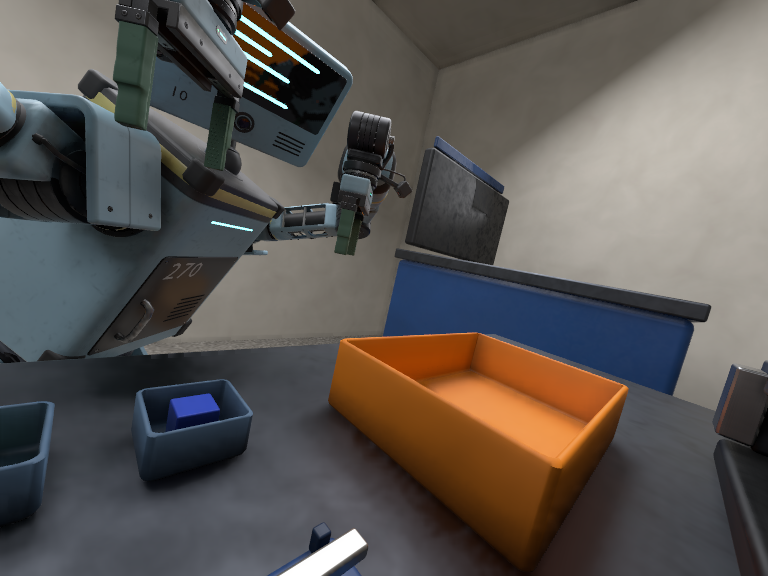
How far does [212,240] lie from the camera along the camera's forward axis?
2.022 feet

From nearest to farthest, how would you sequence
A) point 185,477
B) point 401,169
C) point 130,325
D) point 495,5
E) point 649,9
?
point 185,477, point 130,325, point 649,9, point 495,5, point 401,169

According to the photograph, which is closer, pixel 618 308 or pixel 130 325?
pixel 130 325

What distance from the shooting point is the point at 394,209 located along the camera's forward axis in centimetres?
406.1

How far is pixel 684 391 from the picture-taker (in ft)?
7.233

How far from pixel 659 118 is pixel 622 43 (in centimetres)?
81.2

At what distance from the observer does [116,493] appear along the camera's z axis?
218 millimetres

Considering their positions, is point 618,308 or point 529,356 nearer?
point 529,356

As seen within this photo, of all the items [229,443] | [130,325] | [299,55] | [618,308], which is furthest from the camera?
[618,308]

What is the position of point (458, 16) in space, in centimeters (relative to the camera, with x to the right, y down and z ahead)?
(77.3, -281.7, 314.6)

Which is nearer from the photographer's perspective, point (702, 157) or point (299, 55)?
point (299, 55)

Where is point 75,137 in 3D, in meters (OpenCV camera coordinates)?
(-0.372, -0.181, 0.365)

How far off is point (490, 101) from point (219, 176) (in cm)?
387.8

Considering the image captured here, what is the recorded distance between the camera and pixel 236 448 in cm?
27.4

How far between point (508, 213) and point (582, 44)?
164.3cm

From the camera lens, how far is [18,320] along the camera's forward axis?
19.70 inches

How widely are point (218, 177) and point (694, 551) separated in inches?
28.78

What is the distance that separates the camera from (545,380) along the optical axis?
0.558 metres

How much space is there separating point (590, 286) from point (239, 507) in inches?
51.79

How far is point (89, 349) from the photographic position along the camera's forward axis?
54.0 cm

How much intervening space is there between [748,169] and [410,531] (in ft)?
10.637

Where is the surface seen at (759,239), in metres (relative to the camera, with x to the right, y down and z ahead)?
(2.499, -0.323, 2.018)

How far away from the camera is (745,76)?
2.121 metres
